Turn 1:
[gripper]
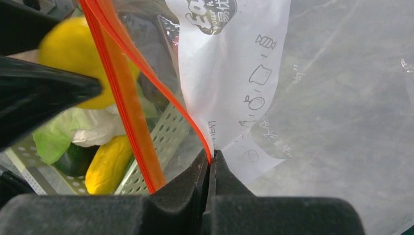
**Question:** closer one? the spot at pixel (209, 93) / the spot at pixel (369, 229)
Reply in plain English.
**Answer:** It's the spot at pixel (209, 93).

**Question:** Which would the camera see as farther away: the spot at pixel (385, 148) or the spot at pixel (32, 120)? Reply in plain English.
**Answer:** Farther: the spot at pixel (385, 148)

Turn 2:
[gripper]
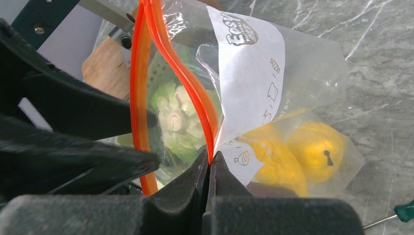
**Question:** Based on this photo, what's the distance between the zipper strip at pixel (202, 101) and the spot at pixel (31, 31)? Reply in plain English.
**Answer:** approx 32cm

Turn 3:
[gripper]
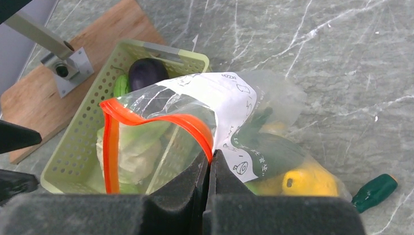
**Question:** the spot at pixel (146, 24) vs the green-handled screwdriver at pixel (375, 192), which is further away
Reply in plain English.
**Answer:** The more distant is the spot at pixel (146, 24).

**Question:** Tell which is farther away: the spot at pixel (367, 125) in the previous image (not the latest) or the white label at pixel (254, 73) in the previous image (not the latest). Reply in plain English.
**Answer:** That's the spot at pixel (367, 125) in the previous image (not the latest).

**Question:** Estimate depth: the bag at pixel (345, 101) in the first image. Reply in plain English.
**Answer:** It's about 27cm away.

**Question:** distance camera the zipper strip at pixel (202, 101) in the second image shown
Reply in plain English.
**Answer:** It's 12cm away.

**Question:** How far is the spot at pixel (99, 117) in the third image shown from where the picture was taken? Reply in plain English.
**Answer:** Looks like 49cm.

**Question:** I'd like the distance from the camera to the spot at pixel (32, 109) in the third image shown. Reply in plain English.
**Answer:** Estimated at 61cm.

